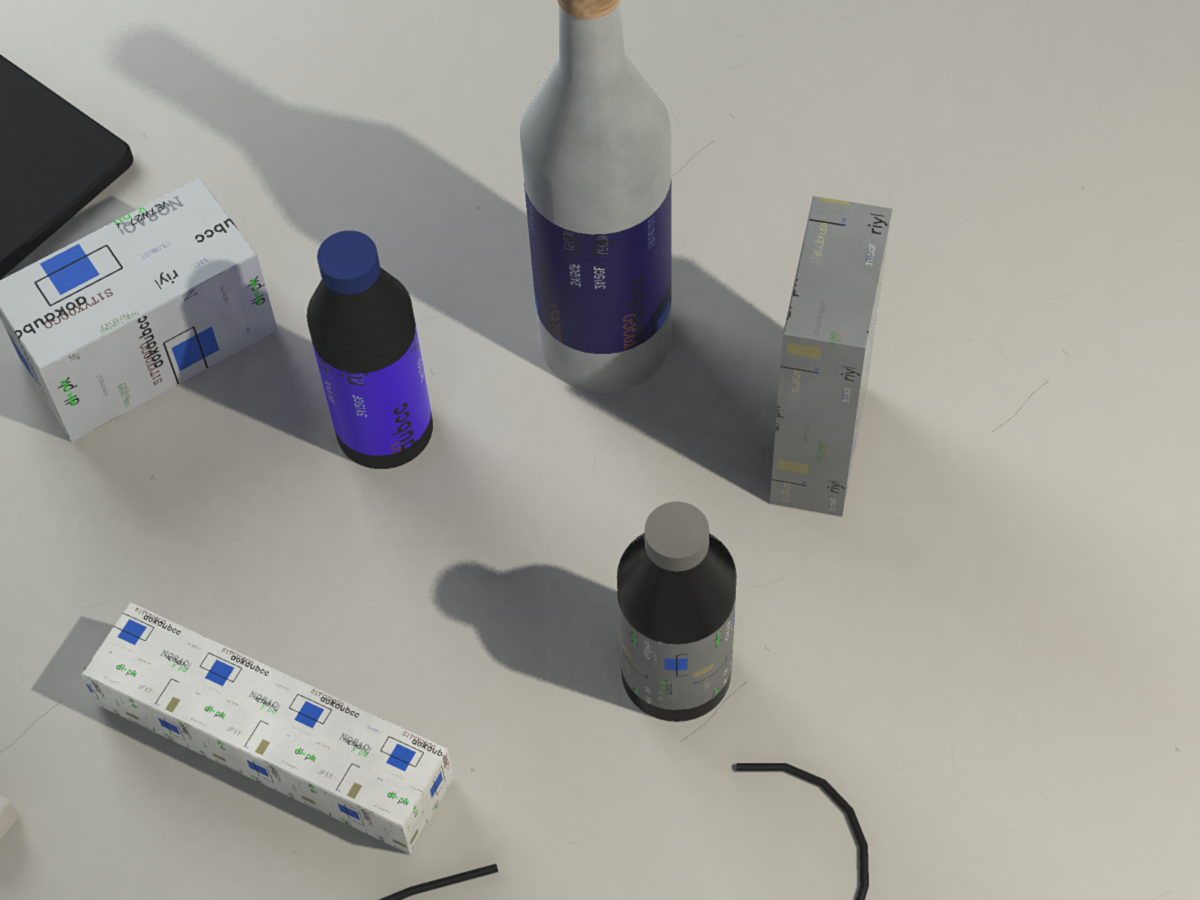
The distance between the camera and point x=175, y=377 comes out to 123.6 cm.
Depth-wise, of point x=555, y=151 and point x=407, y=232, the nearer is point x=555, y=151.
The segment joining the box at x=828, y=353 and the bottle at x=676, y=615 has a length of 14.7 cm.
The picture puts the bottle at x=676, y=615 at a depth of 103.1 cm.
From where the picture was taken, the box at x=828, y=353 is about 105.5 cm away.
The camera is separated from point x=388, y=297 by 110.6 cm.
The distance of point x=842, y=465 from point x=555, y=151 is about 22.6 cm.
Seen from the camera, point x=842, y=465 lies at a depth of 114.0 cm.
